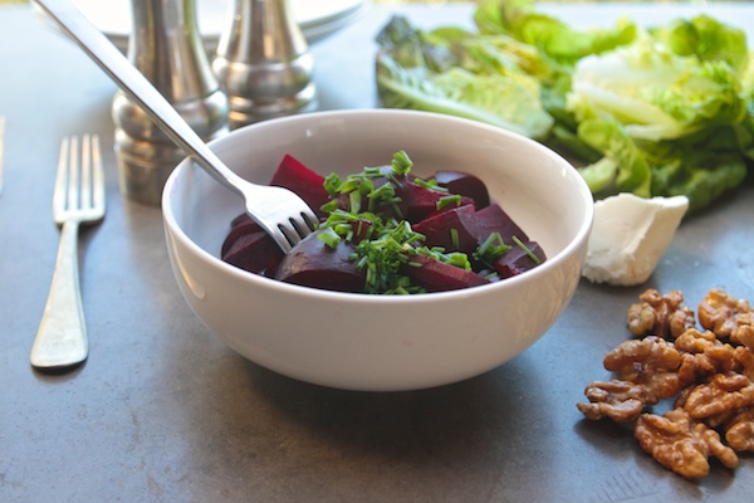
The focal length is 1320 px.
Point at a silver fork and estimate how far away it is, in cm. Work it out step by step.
Position in the image: (65, 276)
Edges: (55, 366), (86, 135)
Apparent size = √((86 - 55)² + (366 - 135)²) = 233 px
Real size ≈ 9.7 cm
Distance = focal length · real size / apparent size = 1320 · 9.7 / 233 = 55.0 cm
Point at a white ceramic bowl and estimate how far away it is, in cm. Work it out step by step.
Position in the image: (381, 321)
Edges: (170, 257), (584, 249)
Apparent size = √((584 - 170)² + (257 - 249)²) = 414 px
Real size ≈ 14.0 cm
Distance = focal length · real size / apparent size = 1320 · 14.0 / 414 = 44.6 cm
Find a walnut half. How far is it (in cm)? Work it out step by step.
Position in the image: (681, 443)
Edges: (636, 424), (737, 465)
Apparent size = √((737 - 636)² + (465 - 424)²) = 109 px
Real size ≈ 3.7 cm
Distance = focal length · real size / apparent size = 1320 · 3.7 / 109 = 44.8 cm
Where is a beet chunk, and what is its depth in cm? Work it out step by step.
Position in the image: (322, 265)
Edges: (283, 259), (365, 274)
Apparent size = √((365 - 283)² + (274 - 259)²) = 83 px
Real size ≈ 2.9 cm
Distance = focal length · real size / apparent size = 1320 · 2.9 / 83 = 46.1 cm
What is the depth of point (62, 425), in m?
0.461
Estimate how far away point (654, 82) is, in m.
0.681
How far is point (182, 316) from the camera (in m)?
0.522
